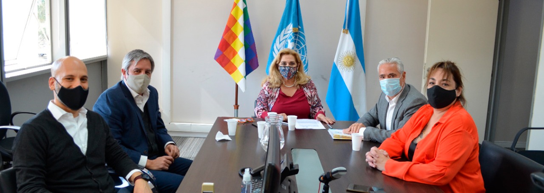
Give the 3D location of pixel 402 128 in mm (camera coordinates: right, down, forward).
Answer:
(697, 172, 2117)

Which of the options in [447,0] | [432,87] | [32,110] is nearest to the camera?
[432,87]

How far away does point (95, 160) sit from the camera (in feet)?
5.57

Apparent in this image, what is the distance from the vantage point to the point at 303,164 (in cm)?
185

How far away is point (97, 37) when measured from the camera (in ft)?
15.0

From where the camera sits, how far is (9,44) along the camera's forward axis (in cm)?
325

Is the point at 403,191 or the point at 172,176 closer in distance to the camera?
the point at 403,191

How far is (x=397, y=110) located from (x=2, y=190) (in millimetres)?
1993

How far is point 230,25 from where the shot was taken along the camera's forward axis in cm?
419

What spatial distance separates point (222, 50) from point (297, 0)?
96 cm

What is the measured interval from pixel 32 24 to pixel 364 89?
129 inches

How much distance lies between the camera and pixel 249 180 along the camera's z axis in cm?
141

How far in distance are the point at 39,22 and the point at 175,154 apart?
228 cm

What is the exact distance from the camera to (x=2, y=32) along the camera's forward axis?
111 inches

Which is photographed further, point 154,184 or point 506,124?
point 506,124

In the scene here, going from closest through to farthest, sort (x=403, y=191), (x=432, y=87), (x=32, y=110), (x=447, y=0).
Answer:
1. (x=403, y=191)
2. (x=432, y=87)
3. (x=32, y=110)
4. (x=447, y=0)

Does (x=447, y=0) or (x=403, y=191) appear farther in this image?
(x=447, y=0)

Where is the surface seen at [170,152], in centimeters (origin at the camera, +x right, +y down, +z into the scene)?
(-61, 34, 238)

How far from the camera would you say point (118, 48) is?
15.4 feet

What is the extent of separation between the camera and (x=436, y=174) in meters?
1.59

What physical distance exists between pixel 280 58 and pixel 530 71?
10.0ft

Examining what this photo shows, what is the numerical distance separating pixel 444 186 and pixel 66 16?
368cm

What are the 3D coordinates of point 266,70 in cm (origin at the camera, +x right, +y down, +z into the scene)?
(-6, -28, 429)
